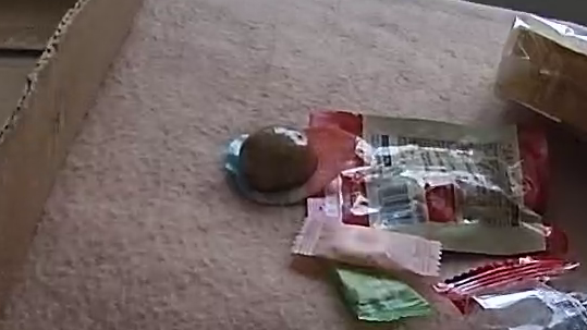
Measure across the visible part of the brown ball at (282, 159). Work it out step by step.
Real size ≈ 2.9 cm
Endpoints: (240, 159), (317, 159)
Size in the image = 317 - 240 = 77 px
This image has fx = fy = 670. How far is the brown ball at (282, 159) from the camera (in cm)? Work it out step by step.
Depth = focal length * real size / size in the image = 670 * 2.9 / 77 = 25.2 cm
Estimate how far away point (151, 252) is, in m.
0.216
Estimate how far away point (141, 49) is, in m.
0.308
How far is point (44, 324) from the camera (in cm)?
19.0
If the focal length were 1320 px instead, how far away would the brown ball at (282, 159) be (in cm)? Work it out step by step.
Depth = focal length * real size / size in the image = 1320 * 2.9 / 77 = 49.7 cm
